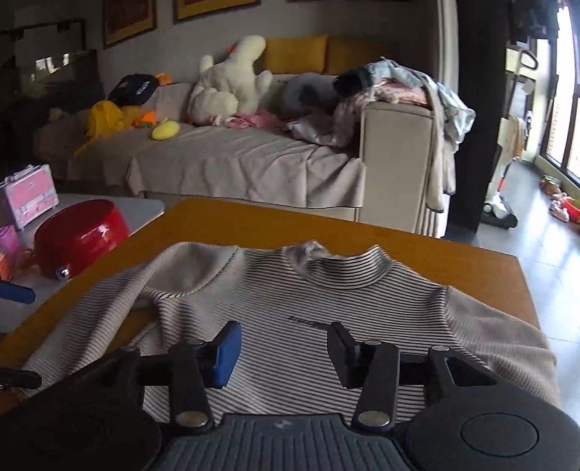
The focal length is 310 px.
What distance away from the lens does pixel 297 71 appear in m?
1.589

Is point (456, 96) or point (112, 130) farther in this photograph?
point (112, 130)

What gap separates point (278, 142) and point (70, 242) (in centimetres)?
88.5

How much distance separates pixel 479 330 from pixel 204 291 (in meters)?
0.285

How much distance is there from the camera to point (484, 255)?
15.45 inches

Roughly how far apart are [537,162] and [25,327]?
443.6cm

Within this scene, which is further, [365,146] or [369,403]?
[365,146]

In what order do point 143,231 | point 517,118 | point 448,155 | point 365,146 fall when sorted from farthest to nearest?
1. point 517,118
2. point 448,155
3. point 365,146
4. point 143,231

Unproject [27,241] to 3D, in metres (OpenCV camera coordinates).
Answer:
(-0.790, 0.000, 0.683)

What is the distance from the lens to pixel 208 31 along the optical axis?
68.34 inches

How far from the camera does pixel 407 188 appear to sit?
0.990m

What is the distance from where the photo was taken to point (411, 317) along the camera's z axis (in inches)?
10.93

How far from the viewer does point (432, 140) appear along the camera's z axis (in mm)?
886

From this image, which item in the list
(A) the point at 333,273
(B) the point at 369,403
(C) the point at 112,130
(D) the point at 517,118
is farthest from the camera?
(C) the point at 112,130

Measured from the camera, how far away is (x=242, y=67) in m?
1.510

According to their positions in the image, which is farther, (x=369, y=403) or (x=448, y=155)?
(x=448, y=155)

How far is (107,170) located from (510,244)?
89.90 inches

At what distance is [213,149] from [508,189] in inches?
93.57

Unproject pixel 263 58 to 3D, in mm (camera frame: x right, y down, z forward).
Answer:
(-149, -1051, 1611)

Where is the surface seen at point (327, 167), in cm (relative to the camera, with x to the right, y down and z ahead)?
(13.1, -23.9, 105.2)

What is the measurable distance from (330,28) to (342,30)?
0.077 m

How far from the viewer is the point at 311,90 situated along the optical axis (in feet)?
4.730

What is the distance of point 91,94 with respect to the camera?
2.114 meters
